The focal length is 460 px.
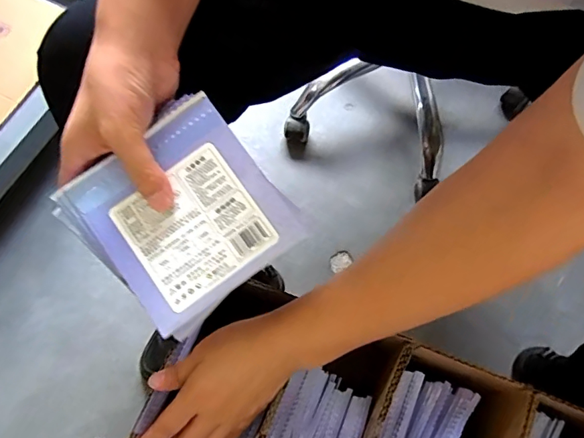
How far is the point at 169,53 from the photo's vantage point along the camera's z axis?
0.36 metres

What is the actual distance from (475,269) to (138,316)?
71.0cm

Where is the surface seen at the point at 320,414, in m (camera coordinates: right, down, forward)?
(0.030, 0.205, 0.488)

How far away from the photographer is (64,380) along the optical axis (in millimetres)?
829

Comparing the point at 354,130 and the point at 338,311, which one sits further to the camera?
the point at 354,130

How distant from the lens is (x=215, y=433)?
0.44 meters

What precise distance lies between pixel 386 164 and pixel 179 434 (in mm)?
680

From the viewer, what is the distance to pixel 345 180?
95.1 cm

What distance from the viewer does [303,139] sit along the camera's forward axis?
3.186ft

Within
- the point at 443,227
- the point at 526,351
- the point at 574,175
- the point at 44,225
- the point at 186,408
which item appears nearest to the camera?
the point at 574,175

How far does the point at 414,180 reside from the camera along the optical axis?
929 millimetres

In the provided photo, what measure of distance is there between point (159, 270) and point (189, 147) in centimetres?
9.6

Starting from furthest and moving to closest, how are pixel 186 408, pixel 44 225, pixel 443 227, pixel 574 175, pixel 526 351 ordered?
pixel 44 225 → pixel 526 351 → pixel 186 408 → pixel 443 227 → pixel 574 175

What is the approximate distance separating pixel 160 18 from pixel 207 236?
0.546 ft

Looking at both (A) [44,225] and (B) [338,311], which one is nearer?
(B) [338,311]

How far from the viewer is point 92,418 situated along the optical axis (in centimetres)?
80.1

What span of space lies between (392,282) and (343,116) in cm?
72.8

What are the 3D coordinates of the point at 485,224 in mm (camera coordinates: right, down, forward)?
(122, 3, 291)

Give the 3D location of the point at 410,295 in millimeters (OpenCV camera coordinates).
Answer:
(84, 54, 326)

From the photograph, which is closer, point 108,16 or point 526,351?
point 108,16

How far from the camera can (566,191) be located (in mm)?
264

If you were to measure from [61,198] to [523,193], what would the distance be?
31.8 cm

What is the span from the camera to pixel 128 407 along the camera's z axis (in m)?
0.80
